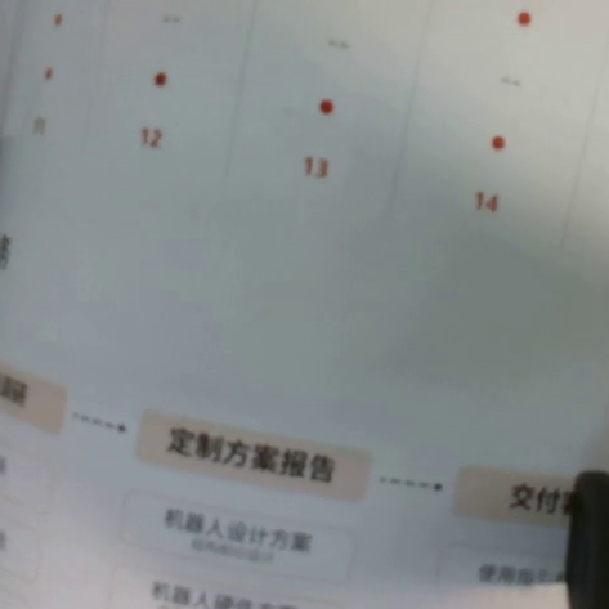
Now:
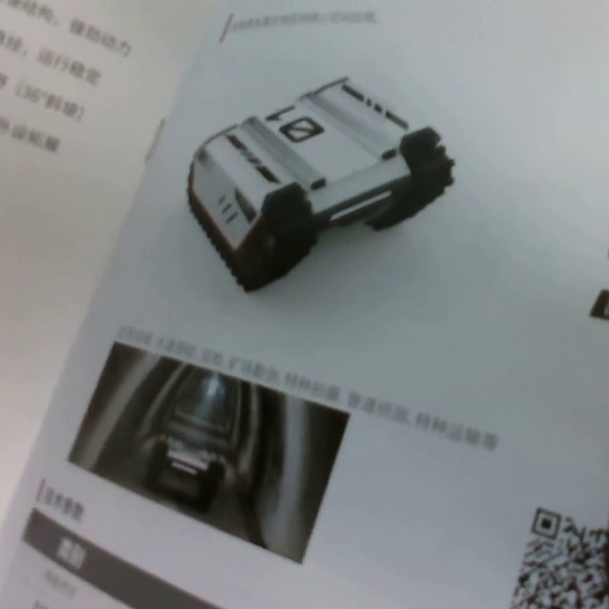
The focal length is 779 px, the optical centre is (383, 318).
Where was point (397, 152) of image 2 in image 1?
out of view
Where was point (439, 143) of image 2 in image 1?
out of view
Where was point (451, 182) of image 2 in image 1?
out of view
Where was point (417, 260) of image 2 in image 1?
out of view
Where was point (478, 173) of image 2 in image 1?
out of view
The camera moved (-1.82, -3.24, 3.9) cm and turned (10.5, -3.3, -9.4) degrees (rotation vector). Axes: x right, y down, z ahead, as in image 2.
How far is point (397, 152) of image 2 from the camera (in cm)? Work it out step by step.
Match in image 1: out of view, so can't triangulate
Depth ≈ 14.0 cm
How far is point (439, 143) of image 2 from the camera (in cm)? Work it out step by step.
Match in image 1: out of view, so can't triangulate
Depth ≈ 13.9 cm
